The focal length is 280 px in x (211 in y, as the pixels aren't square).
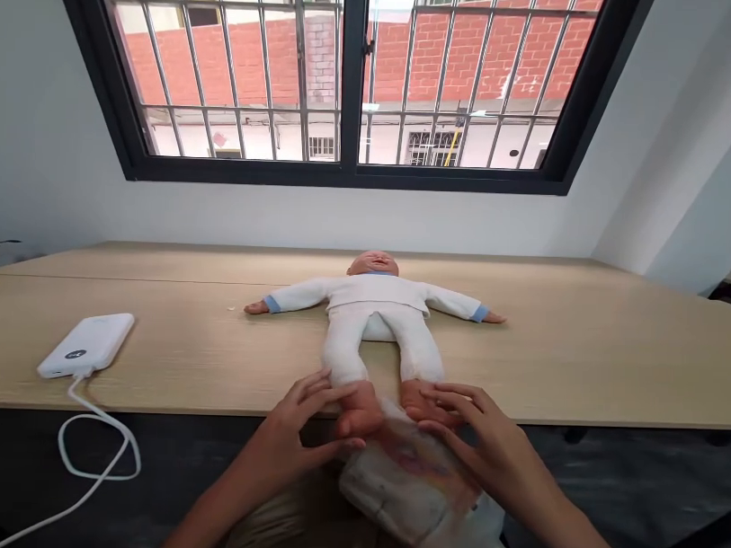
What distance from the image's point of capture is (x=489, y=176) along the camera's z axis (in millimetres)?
969

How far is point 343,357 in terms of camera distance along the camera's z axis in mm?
361

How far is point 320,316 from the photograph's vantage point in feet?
1.842

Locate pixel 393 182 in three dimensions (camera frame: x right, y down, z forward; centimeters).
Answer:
(8.9, -40.1, 93.9)

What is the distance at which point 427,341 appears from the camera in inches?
15.85

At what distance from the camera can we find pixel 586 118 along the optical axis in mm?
846

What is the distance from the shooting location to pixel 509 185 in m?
0.972

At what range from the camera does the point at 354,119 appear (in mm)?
837

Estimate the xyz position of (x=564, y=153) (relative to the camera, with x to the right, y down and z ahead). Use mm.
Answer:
(615, -494, 905)

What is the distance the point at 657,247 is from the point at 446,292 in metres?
0.813

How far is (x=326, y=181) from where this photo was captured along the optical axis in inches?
34.36

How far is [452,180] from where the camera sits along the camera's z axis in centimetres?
97.0

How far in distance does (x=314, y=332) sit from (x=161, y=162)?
0.889 m

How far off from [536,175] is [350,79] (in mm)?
693

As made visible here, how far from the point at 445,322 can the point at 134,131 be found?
1.138 metres

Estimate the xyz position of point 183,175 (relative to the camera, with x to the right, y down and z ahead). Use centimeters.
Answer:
(-58.1, -41.5, 88.4)

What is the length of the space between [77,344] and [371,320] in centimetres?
42.1

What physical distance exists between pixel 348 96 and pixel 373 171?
0.265m
